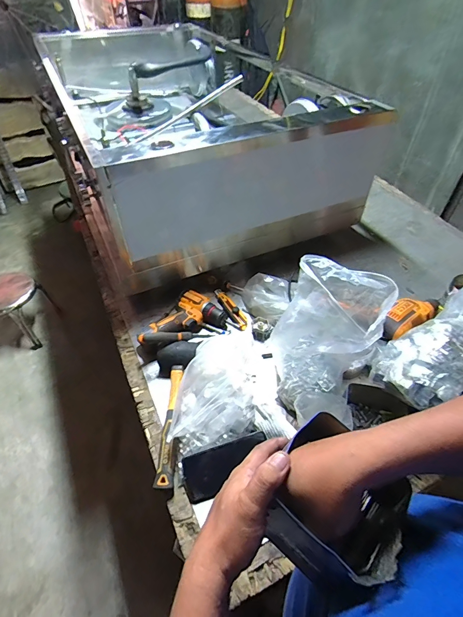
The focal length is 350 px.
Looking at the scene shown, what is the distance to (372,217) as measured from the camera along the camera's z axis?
4.502 feet

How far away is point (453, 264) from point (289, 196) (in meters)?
0.644

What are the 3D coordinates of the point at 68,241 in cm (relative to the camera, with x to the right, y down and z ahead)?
(-104.4, -42.5, 220.6)

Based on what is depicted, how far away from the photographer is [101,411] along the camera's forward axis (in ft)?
5.106

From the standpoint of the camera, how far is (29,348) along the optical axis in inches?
70.12

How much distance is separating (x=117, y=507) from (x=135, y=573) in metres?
0.230

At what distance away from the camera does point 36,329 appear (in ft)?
6.058

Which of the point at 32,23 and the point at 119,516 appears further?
the point at 32,23

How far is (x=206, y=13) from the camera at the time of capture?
2.256 m

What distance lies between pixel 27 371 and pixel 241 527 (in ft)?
5.660

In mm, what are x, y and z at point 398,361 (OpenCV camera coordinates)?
(327, 104, 676)

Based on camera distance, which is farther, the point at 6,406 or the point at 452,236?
the point at 6,406

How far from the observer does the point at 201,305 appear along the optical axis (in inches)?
35.57

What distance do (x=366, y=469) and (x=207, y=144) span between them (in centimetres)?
70.2

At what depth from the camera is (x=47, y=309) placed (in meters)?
1.895

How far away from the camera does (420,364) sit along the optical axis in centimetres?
64.6

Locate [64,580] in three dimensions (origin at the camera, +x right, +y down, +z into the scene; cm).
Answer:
(-54.9, 89.7, 113.8)

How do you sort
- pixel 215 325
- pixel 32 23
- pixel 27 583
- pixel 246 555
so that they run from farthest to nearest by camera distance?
pixel 32 23
pixel 27 583
pixel 215 325
pixel 246 555

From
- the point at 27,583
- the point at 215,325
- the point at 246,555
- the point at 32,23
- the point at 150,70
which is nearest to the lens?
the point at 246,555

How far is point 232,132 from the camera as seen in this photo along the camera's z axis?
2.633 feet

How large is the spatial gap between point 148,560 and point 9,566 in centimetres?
46.7

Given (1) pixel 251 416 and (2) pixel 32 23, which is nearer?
(1) pixel 251 416

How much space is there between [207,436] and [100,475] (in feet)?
3.038
